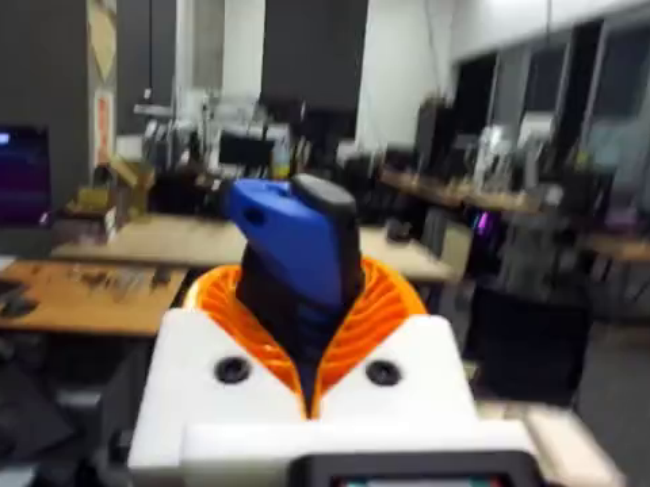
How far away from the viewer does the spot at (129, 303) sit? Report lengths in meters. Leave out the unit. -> 1.52
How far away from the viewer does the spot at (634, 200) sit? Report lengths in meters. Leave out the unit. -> 3.82
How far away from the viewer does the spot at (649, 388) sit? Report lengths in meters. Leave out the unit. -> 2.99
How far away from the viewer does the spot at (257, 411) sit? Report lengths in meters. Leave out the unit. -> 0.11
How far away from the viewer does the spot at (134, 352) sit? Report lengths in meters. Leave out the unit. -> 1.46
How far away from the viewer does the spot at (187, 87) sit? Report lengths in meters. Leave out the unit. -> 4.80
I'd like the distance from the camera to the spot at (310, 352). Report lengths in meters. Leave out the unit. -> 0.16
